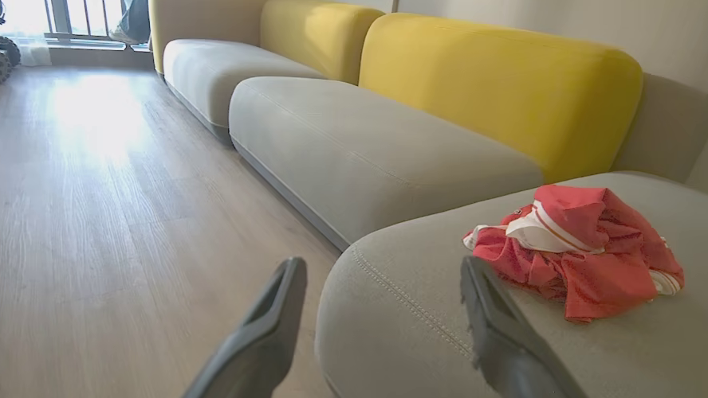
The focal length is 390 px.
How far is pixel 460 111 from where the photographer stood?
4.331ft

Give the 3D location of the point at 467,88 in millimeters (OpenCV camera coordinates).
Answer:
(379, -370, 1298)

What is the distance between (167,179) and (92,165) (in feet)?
0.94

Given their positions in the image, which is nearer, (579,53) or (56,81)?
(579,53)

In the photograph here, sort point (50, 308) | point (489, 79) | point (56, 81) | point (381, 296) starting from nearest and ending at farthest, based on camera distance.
point (381, 296), point (50, 308), point (489, 79), point (56, 81)

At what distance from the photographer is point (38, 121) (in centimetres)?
184.6

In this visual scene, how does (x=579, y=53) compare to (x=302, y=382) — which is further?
(x=579, y=53)

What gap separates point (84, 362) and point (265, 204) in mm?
720

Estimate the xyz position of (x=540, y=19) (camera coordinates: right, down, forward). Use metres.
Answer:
(0.669, -0.651, 1.374)

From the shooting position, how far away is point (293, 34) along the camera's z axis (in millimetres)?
2226

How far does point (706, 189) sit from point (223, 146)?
1.85 m

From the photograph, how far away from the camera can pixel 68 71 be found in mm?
2778

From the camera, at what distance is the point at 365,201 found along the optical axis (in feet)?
2.97

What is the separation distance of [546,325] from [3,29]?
3.49m

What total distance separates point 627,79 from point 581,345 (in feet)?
3.14

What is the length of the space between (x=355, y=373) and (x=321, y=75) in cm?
156.8

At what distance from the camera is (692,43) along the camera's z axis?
3.283 feet

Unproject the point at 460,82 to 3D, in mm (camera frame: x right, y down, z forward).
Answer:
(360, -397, 1320)

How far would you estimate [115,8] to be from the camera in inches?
121.18

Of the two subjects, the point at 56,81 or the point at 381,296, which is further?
the point at 56,81

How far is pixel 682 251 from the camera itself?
1.892 ft

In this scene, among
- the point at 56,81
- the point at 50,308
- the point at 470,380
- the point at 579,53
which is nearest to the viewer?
the point at 470,380

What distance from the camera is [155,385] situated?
69.7 cm
